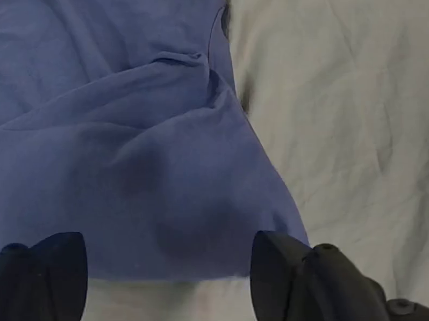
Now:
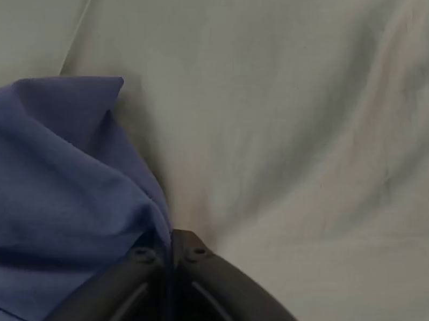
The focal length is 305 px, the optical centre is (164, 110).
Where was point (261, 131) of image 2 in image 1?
out of view
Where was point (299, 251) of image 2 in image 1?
out of view
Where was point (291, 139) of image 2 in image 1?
out of view
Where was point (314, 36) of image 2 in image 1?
out of view
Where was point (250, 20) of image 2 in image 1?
out of view
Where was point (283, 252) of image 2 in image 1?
out of view
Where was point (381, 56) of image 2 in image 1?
out of view
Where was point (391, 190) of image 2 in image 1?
out of view
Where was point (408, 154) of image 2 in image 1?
out of view
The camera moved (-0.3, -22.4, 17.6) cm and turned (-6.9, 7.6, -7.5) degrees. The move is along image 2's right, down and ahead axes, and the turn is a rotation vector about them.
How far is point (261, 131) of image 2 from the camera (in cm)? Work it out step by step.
Match in image 1: out of view, so can't triangulate
Depth ~ 13.4 cm
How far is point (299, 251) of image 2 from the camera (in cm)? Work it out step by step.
Match in image 1: out of view, so can't triangulate
Depth ~ 10.9 cm
